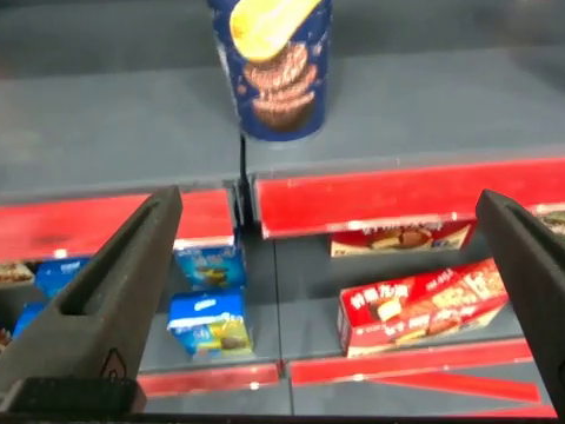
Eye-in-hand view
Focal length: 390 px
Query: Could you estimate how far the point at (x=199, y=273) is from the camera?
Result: Around 23.3 in.
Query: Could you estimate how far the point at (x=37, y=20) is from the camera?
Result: Around 16.0 in.
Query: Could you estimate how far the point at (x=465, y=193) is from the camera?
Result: Around 10.7 in.
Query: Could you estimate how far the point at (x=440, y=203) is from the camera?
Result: Around 10.9 in.
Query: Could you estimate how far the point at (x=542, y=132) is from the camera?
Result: Around 10.5 in.
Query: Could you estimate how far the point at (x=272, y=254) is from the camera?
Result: Around 26.4 in.
